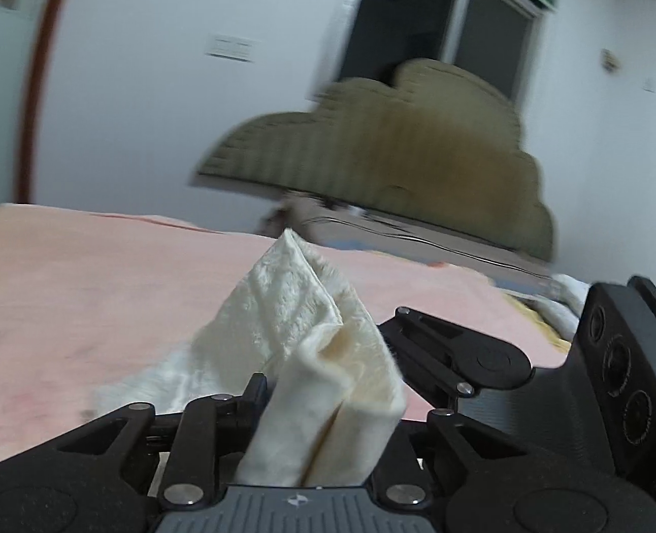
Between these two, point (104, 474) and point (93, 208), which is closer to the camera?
point (104, 474)

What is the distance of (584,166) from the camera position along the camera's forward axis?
1971 millimetres

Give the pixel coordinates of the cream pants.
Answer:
(300, 325)

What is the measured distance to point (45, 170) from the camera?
1.273 m

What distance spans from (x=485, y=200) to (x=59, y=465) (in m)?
2.061

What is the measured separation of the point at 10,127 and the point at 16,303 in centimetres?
125.5

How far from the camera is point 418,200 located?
1.779 m

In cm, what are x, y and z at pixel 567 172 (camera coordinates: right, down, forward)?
(150.5, -61.2, 195.3)

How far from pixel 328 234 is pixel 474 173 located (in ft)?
3.276

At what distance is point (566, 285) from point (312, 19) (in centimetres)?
145.9

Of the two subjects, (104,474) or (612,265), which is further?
(612,265)

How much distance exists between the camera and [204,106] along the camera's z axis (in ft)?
4.600

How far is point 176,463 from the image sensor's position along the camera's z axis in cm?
6.5

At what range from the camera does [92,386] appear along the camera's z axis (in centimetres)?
28.3

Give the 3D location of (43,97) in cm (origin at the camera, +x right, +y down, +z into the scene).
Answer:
(-118.9, -76.6, 114.5)

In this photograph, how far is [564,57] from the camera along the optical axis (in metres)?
1.684

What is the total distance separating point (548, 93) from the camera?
1.737m

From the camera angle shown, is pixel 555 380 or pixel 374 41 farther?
pixel 374 41
